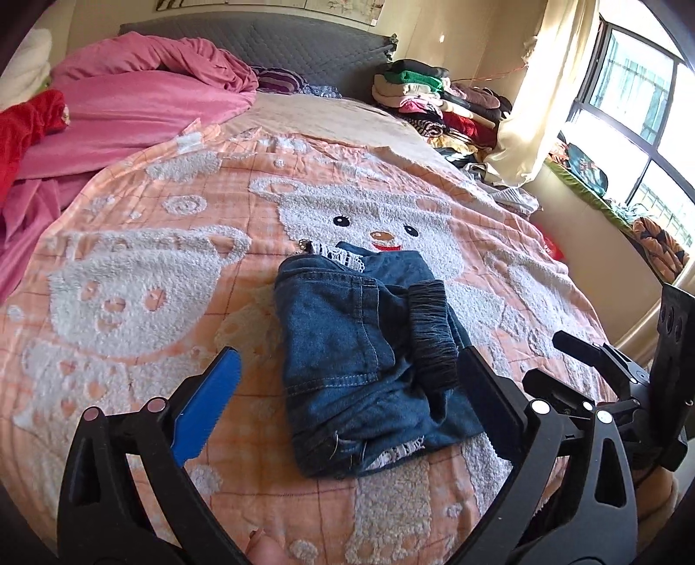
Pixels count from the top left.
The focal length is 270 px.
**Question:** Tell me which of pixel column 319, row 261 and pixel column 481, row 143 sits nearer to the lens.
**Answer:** The nearer one is pixel column 319, row 261.

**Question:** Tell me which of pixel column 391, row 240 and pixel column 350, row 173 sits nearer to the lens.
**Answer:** The nearer one is pixel column 391, row 240.

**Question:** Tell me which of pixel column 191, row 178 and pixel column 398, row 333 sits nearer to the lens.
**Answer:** The nearer one is pixel column 398, row 333.

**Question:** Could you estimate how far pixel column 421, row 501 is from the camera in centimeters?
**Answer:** Somewhere near 15.4cm.

